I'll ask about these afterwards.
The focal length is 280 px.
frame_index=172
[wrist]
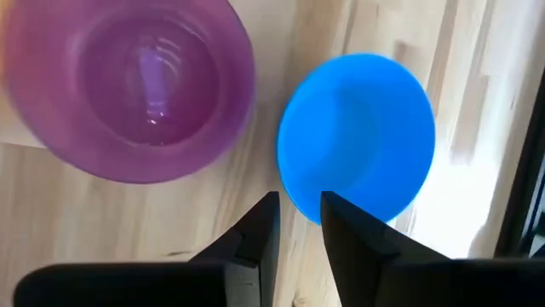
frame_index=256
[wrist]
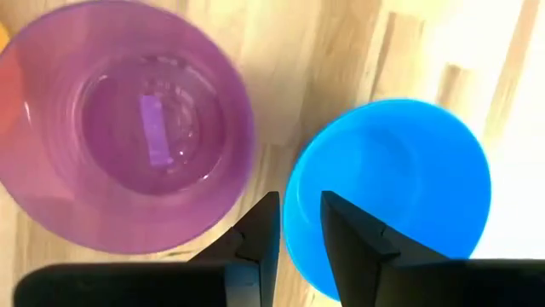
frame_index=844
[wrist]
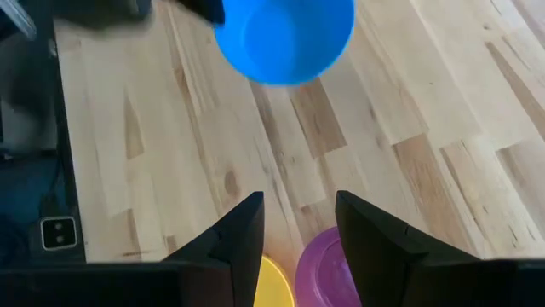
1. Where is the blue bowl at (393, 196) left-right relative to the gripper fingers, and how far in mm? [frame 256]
right 73 mm
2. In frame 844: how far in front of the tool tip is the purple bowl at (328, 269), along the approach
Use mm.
149 mm
